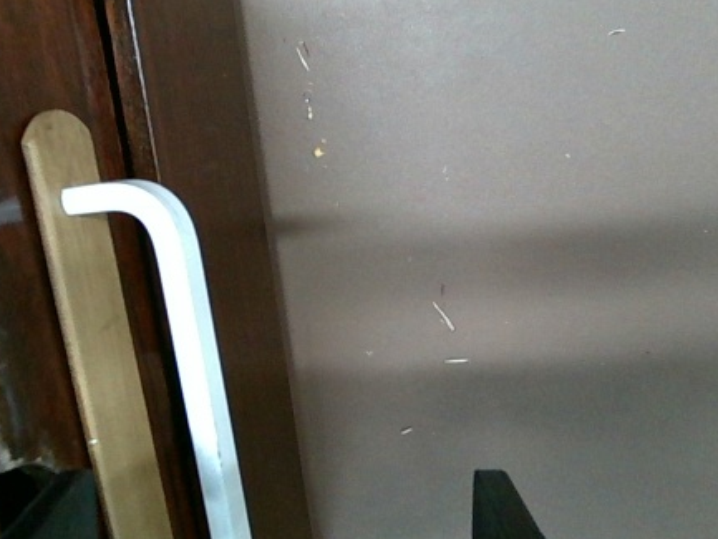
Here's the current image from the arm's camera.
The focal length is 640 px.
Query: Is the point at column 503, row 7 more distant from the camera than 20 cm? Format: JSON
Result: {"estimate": true}
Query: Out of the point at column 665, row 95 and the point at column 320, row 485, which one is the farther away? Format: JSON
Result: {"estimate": "point at column 320, row 485"}
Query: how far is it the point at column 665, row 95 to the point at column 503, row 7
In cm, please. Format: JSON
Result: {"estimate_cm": 7.9}
